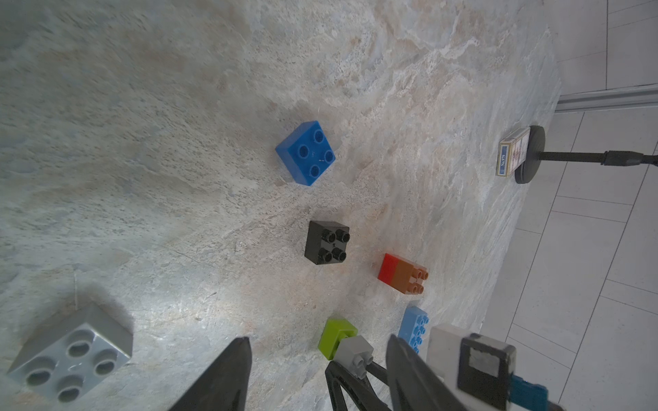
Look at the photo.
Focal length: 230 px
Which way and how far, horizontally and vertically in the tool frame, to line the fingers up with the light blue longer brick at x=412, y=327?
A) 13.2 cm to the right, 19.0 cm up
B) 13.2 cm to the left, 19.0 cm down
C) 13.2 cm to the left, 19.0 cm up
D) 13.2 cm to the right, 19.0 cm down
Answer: D)
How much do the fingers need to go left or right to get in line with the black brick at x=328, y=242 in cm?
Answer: 0.7 cm to the right
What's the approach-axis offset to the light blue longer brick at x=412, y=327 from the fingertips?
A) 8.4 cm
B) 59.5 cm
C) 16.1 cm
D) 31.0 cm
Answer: C)
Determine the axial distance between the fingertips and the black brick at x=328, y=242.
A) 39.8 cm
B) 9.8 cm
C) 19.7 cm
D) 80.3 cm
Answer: B)
